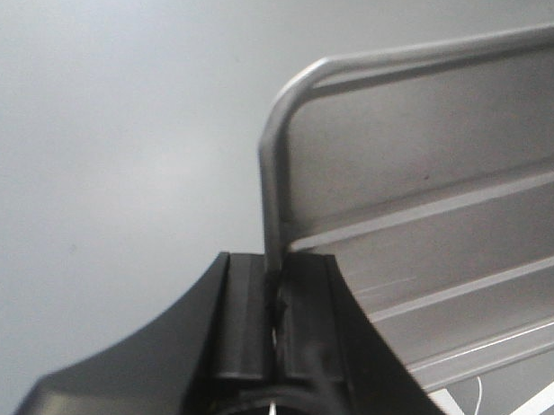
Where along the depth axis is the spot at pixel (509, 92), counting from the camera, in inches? 5.6 inches
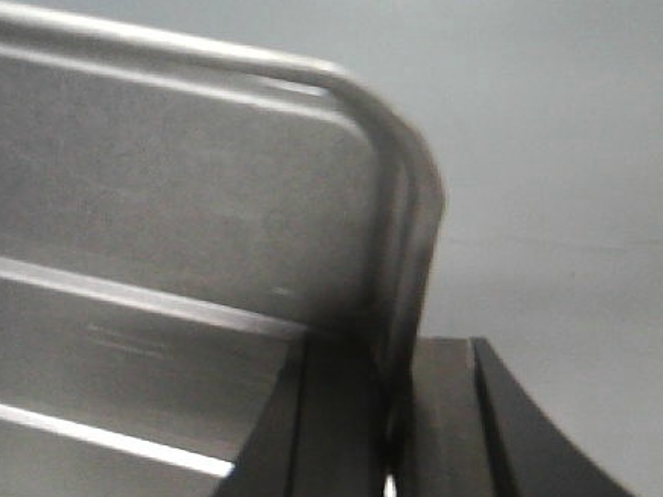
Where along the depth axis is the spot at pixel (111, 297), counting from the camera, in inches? 5.2 inches
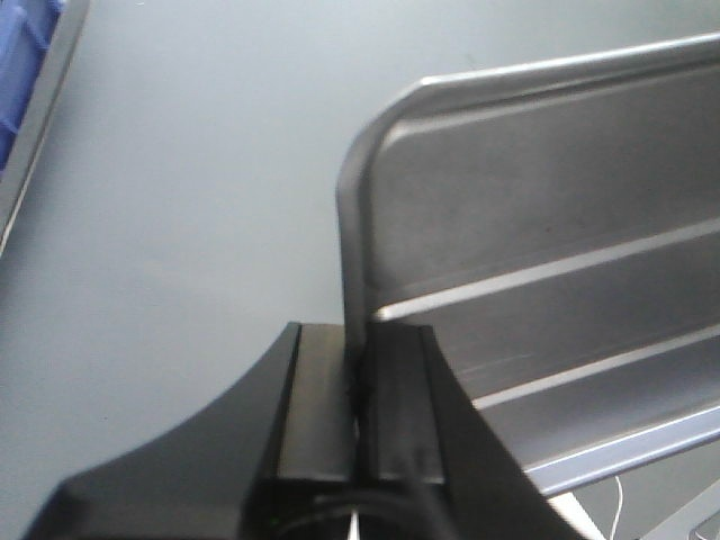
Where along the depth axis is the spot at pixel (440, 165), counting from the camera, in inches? 4.7 inches
